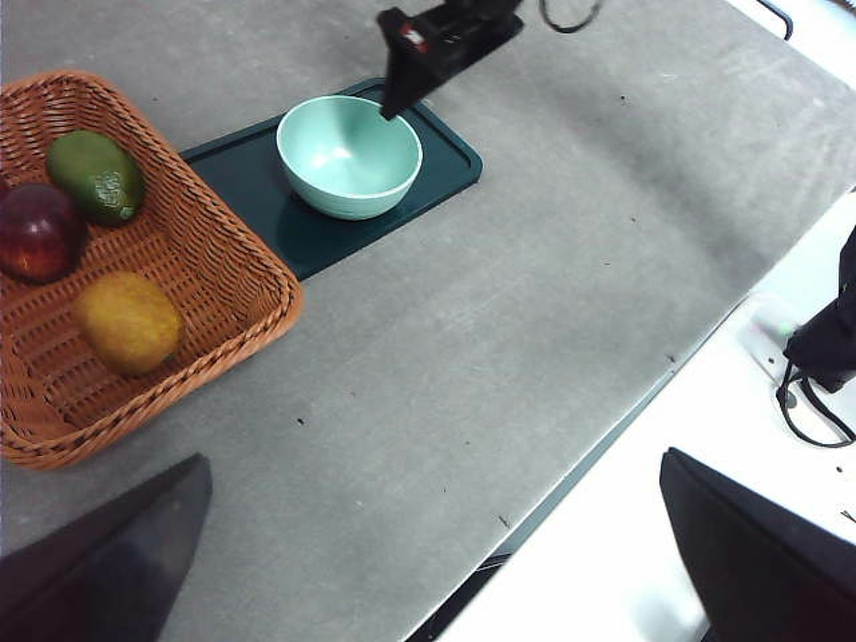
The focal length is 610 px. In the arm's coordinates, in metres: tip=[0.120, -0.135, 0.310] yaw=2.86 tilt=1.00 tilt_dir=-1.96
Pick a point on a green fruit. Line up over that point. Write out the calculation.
Green fruit: at (98, 175)
Where the gripper would land: below the picture
Gap right in the picture ~ -0.210 m
Gap up in the picture ~ 0.291 m
Picture right, in the arm's axes = (cos(yaw), sin(yaw)) = (cos(2.86), sin(2.86)) = (-0.961, 0.278)
Picture up, in the arm's axes = (-sin(yaw), cos(yaw)) = (-0.278, -0.961)
Move = gap right * picture right + gap up * picture up = -0.210 * (-0.961, 0.278) + 0.291 * (-0.278, -0.961) = (0.121, -0.338) m
Target = tip + move = (0.120, -0.135) + (0.121, -0.338) = (0.241, -0.473) m
Distance to move = sqrt(0.121**2 + (-0.338)**2) = 0.359 m
Lined up already (within 0.02 m)? 0.359 >= 0.02, so no
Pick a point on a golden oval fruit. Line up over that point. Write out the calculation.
Golden oval fruit: at (129, 323)
Where the gripper would land: below the picture
Gap right in the picture ~ -0.161 m
Gap up in the picture ~ 0.178 m
Picture right, in the arm's axes = (cos(yaw), sin(yaw)) = (cos(2.86), sin(2.86)) = (-0.961, 0.278)
Picture up, in the arm's axes = (-sin(yaw), cos(yaw)) = (-0.278, -0.961)
Move = gap right * picture right + gap up * picture up = -0.161 * (-0.961, 0.278) + 0.178 * (-0.278, -0.961) = (0.105, -0.216) m
Target = tip + move = (0.120, -0.135) + (0.105, -0.216) = (0.225, -0.351) m
Distance to move = sqrt(0.105**2 + (-0.216)**2) = 0.240 m
Lined up already (within 0.02 m)? 0.240 >= 0.02, so no
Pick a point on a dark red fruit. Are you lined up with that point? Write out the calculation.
Dark red fruit: at (40, 232)
Where the gripper would land: below the picture
Gap right in the picture ~ -0.229 m
Gap up in the picture ~ 0.234 m
Picture right, in the arm's axes = (cos(yaw), sin(yaw)) = (cos(2.86), sin(2.86)) = (-0.961, 0.278)
Picture up, in the arm's axes = (-sin(yaw), cos(yaw)) = (-0.278, -0.961)
Move = gap right * picture right + gap up * picture up = -0.229 * (-0.961, 0.278) + 0.234 * (-0.278, -0.961) = (0.155, -0.289) m
Target = tip + move = (0.120, -0.135) + (0.155, -0.289) = (0.275, -0.424) m
Distance to move = sqrt(0.155**2 + (-0.289)**2) = 0.328 m
Lined up (within 0.02 m)? 0.328 >= 0.02, so no
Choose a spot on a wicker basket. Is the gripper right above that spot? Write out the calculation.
Wicker basket: at (216, 256)
Where the gripper would land: below the picture
Gap right in the picture ~ -0.126 m
Gap up in the picture ~ 0.253 m
Picture right, in the arm's axes = (cos(yaw), sin(yaw)) = (cos(2.86), sin(2.86)) = (-0.961, 0.278)
Picture up, in the arm's axes = (-sin(yaw), cos(yaw)) = (-0.278, -0.961)
Move = gap right * picture right + gap up * picture up = -0.126 * (-0.961, 0.278) + 0.253 * (-0.278, -0.961) = (0.051, -0.278) m
Target = tip + move = (0.120, -0.135) + (0.051, -0.278) = (0.171, -0.413) m
Distance to move = sqrt(0.051**2 + (-0.278)**2) = 0.283 m
Lined up (within 0.02 m)? 0.283 >= 0.02, so no
